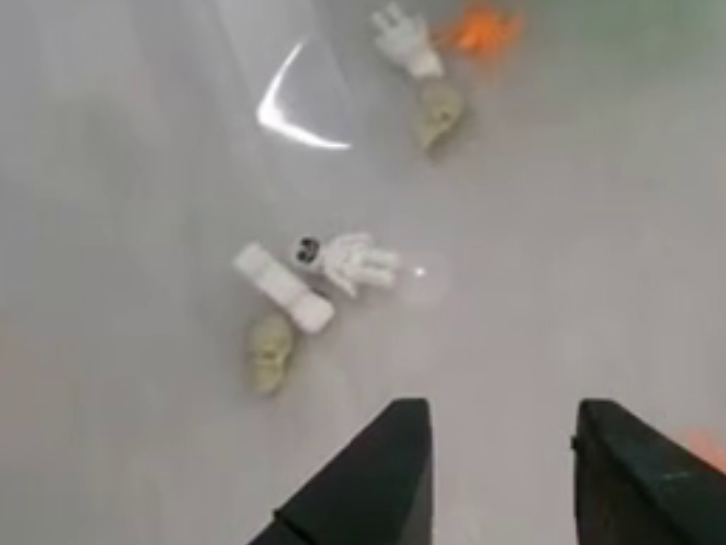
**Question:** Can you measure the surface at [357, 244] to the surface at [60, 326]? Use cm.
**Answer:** 11.0

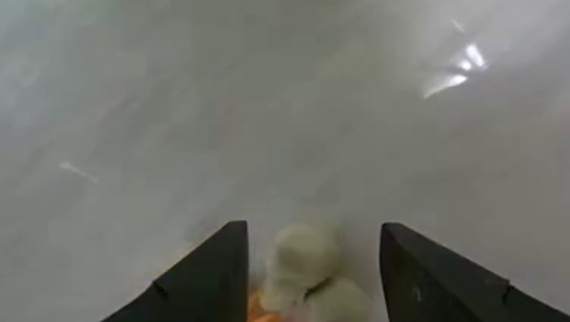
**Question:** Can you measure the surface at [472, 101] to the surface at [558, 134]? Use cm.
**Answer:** 2.1

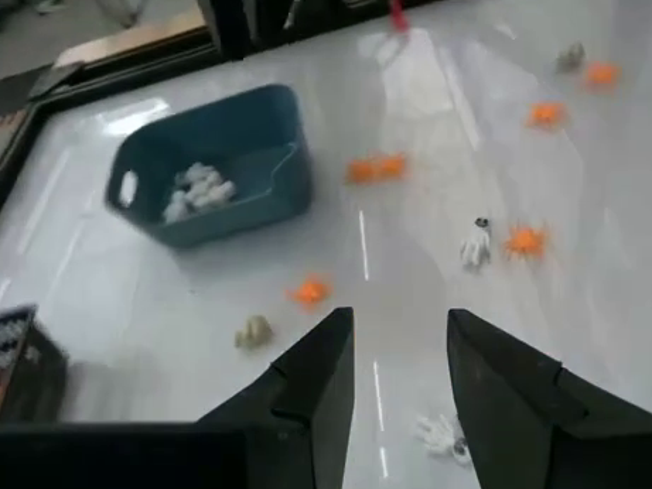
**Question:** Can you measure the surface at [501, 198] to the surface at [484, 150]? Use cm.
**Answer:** 5.0

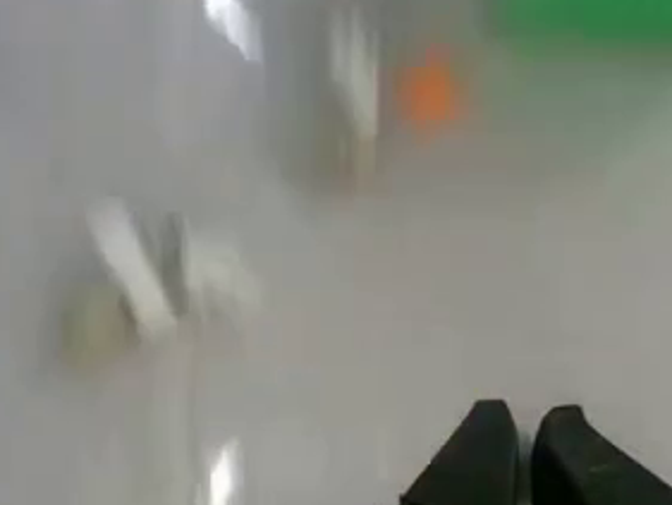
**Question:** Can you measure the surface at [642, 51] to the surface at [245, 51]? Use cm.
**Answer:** 13.8

